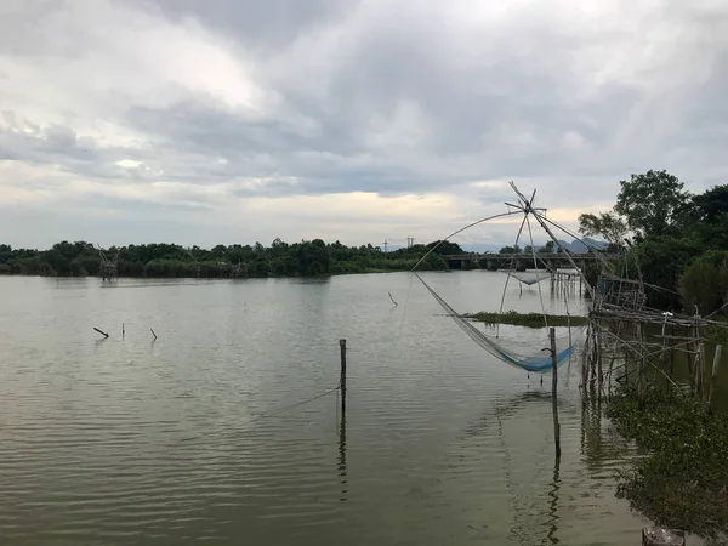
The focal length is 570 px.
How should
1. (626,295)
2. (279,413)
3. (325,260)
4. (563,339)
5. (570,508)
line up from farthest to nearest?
1. (325,260)
2. (626,295)
3. (563,339)
4. (279,413)
5. (570,508)

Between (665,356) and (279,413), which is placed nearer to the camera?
(279,413)

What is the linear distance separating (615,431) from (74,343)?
54.0ft

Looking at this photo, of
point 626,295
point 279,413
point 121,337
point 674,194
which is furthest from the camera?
point 674,194

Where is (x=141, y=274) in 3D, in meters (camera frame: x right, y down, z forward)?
(-27.54, 0.23, 70.25)

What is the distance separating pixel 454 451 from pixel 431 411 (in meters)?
2.11

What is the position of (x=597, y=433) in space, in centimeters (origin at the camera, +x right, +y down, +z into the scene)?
(364, 251, 885)

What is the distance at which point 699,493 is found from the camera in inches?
235

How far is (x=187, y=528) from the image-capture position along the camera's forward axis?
19.5ft

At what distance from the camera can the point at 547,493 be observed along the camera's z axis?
6.82 metres

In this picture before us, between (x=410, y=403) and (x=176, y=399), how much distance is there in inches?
184

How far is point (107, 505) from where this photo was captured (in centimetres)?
647

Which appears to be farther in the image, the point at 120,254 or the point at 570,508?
the point at 120,254

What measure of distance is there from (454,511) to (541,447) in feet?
8.84

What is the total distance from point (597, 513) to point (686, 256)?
22.8 metres

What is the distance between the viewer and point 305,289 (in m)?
47.7

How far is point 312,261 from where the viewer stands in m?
74.4

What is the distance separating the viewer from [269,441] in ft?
28.8

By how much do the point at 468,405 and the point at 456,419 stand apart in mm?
991

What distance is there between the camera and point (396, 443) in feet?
28.5

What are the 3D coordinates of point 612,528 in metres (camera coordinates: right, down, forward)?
(2.51, 2.59, 5.75)

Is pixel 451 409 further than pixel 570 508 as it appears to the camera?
Yes

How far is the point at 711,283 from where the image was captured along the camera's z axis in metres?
19.9
